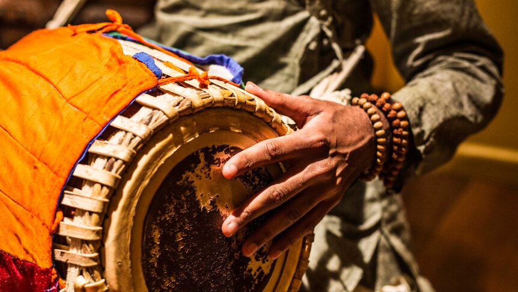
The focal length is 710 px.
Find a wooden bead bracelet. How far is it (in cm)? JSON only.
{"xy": [384, 140], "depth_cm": 67.5}
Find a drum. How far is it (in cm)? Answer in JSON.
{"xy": [172, 193], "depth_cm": 55.4}
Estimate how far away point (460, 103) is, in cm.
75.3
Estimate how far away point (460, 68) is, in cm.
77.1
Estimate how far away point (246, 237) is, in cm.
59.3
